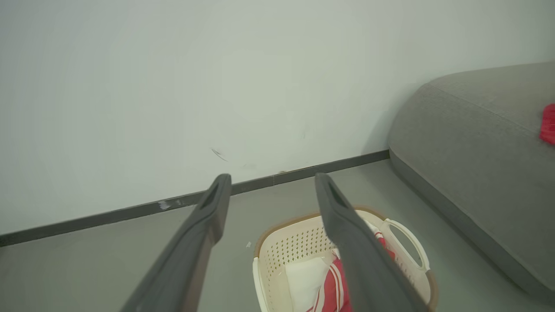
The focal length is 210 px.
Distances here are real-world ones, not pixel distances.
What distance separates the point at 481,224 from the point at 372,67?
0.458m

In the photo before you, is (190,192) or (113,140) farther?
(190,192)

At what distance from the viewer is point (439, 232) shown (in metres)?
0.575

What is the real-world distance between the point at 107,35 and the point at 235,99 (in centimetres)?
27.4

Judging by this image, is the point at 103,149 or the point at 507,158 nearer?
the point at 507,158

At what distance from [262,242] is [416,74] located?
63.8 centimetres

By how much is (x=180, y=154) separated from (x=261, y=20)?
1.286ft

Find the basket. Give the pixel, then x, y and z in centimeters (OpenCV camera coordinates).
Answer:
(282, 243), at (1.2, 20.2, 45.5)

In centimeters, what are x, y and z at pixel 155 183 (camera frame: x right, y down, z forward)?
(-35.3, 10.0, 61.4)

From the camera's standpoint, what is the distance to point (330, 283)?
1.442ft

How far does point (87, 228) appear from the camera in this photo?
606mm

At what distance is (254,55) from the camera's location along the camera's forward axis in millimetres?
475

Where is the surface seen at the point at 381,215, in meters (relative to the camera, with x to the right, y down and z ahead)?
(0.221, 0.138, 0.440)

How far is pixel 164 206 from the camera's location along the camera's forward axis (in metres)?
0.658

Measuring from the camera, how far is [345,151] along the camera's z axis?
2.456ft

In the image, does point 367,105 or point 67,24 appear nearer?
point 67,24

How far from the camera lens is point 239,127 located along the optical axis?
0.579 meters

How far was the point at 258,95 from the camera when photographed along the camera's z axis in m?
0.536
